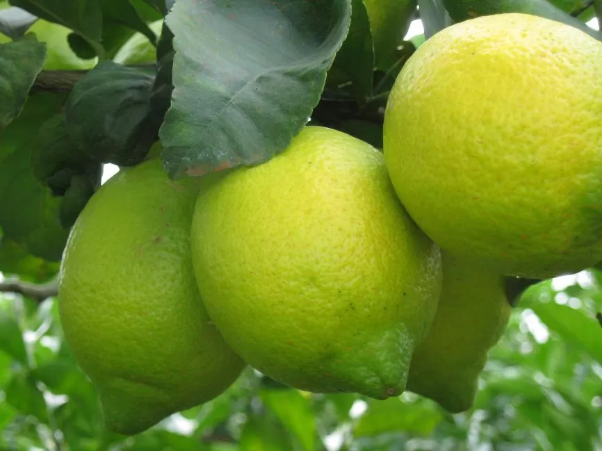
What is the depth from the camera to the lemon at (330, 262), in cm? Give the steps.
Edge pixels: (315, 126), (315, 392)
Real span across the line of sight ≈ 7.1 cm
Span in the image = 392 - 126 = 266 px
Focal length ≈ 1780 px
Distance from the camera = focal length × real span / span in the image = 1780 × 7.1 / 266 = 47.5 cm
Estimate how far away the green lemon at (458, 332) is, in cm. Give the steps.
Edge pixels: (482, 270), (442, 407)
Real span across the line of sight ≈ 4.3 cm
Span in the image = √((482 - 442)² + (407 - 270)²) = 143 px
Distance from the camera = focal length × real span / span in the image = 1780 × 4.3 / 143 = 53.5 cm
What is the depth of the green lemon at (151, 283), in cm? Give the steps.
Edge pixels: (115, 174), (175, 413)
Real span across the line of sight ≈ 7.0 cm
Span in the image = √((175 - 115)² + (413 - 174)²) = 246 px
Distance from the camera = focal length × real span / span in the image = 1780 × 7.0 / 246 = 50.7 cm
